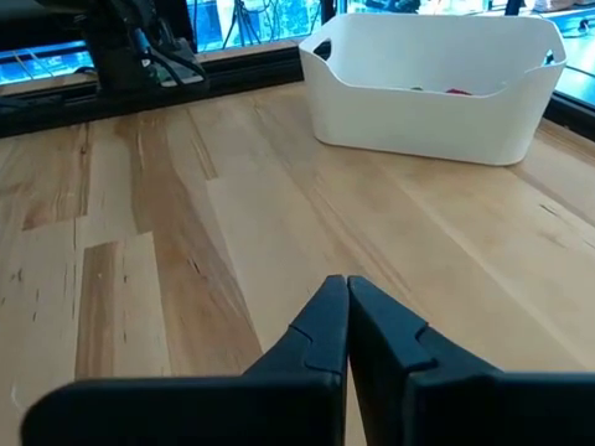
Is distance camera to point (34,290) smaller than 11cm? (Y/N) N.
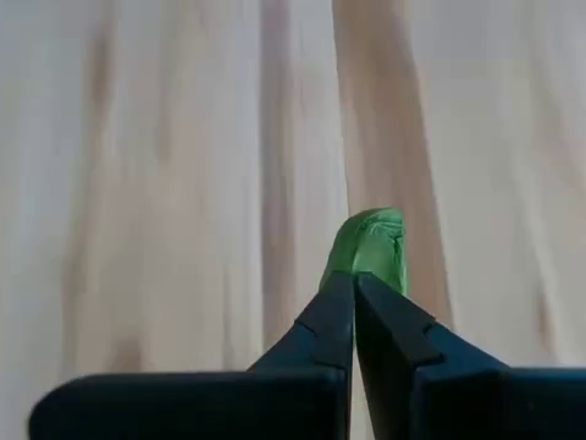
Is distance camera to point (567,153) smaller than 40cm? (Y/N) Y.
